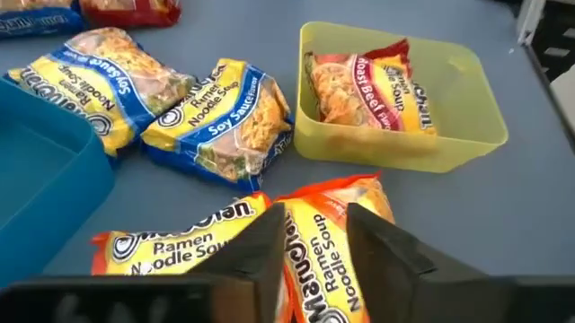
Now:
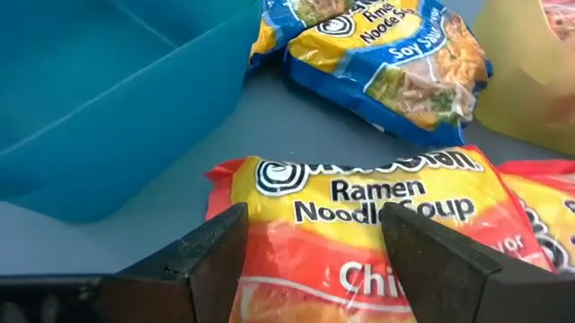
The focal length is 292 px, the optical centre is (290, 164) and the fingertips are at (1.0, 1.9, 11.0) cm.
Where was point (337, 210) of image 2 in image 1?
[155, 261]
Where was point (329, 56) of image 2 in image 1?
[167, 141]
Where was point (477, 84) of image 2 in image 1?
[281, 134]
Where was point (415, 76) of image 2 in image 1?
[219, 150]
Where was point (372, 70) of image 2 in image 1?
[195, 148]
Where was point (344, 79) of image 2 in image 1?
[182, 154]
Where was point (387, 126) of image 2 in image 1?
[215, 182]
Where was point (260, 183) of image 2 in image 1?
[114, 254]
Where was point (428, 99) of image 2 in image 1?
[231, 162]
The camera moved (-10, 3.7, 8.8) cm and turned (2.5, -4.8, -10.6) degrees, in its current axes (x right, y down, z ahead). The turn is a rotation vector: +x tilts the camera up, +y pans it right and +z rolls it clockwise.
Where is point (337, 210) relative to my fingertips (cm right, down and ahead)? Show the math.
In image 1: (155, 261)
Lens distortion: small
With the camera's turn undone = (155, 261) rotated by (-2.5, 4.8, 10.6) degrees = (166, 248)
Parallax in x = 166 - 337 = -171 px
Pixels from centre = 166 - 290 = -124 px
Depth = (focal length * move right - pixels from centre * move ahead) / parallax = (292 * (-10) - (-124) * 8.8) / (-171) = (-2920 - (-1091.2)) / (-171) = -1828.8 / (-171) = 10.7 cm
Right of the camera = (x - centre x) * depth / focal length = (337 - 290) * 10.7 / 292 = 1.7 cm
Down from the camera = (y - centre y) * depth / focal length = (210 - 164) * 10.7 / 292 = 1.7 cm
Offset = (right, down, depth) - fingertips = (1.7, 1.7, 10.7) - (1.0, 1.9, 11.0) = (0.7, -0.2, -0.3) cm
Between the fingers? yes
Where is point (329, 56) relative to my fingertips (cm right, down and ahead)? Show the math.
In image 1: (167, 141)
Lens distortion: small
With the camera's turn undone = (167, 141) rotated by (-2.5, 4.8, 10.6) degrees = (200, 135)
Parallax in x = 200 - 329 = -129 px
Pixels from centre = 200 - 290 = -90 px
Depth = (focal length * move right - pixels from centre * move ahead) / parallax = (292 * (-10) - (-90) * 8.8) / (-129) = (-2920 - (-792)) / (-129) = -2128 / (-129) = 16.5 cm
Right of the camera = (x - centre x) * depth / focal length = (329 - 290) * 16.5 / 292 = 2.2 cm
Down from the camera = (y - centre y) * depth / focal length = (56 - 164) * 16.5 / 292 = -6.1 cm
Offset = (right, down, depth) - fingertips = (2.2, -6.1, 16.5) - (1.0, 1.9, 11.0) = (1.2, -8.0, 5.5) cm
Between the fingers? no
